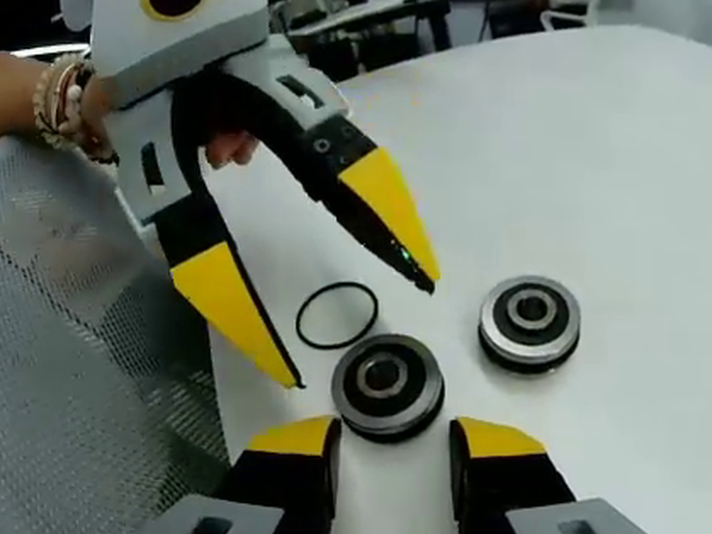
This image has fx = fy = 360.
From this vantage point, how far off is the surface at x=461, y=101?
It's 35.3 cm away.
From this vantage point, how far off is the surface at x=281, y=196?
It's 29.3 cm away.
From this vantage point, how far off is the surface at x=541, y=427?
It's 11.2 cm away.
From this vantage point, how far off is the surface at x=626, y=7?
It's 106.7 cm away.
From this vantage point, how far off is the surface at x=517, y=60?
It's 44.1 cm away.
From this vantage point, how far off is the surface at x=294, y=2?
It's 304.4 cm away.
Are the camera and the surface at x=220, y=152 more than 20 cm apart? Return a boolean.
False
